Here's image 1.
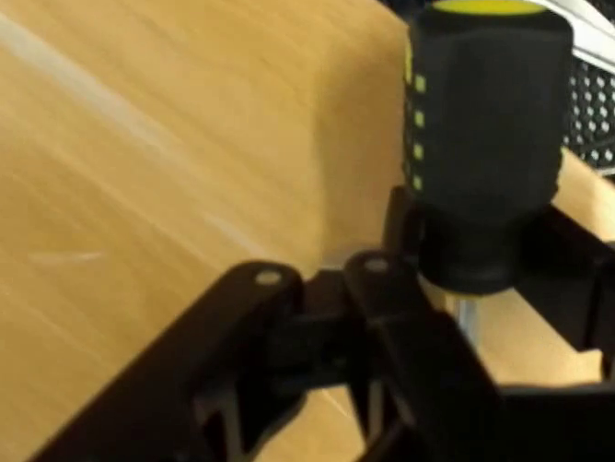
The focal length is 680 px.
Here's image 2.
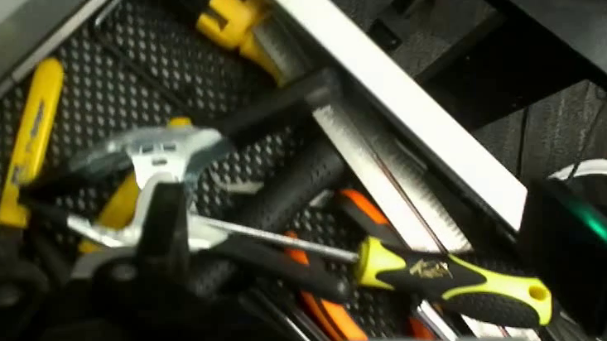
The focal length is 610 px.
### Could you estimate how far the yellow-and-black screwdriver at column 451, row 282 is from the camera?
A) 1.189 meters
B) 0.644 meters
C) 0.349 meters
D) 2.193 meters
C)

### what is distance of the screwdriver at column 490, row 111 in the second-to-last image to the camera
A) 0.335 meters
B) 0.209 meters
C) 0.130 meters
C)

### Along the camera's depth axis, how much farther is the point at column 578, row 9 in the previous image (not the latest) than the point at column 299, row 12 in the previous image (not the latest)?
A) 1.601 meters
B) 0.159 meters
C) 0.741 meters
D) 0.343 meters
B)

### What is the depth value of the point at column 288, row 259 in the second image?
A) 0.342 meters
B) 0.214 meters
A)

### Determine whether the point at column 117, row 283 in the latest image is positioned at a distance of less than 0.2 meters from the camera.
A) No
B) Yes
B)

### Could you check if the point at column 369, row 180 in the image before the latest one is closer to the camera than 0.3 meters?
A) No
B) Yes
B)

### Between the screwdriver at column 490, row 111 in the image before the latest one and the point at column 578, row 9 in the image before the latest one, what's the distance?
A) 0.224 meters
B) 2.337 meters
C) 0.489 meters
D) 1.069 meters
A)

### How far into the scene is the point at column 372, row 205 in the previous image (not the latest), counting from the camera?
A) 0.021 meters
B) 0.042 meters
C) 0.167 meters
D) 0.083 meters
C)

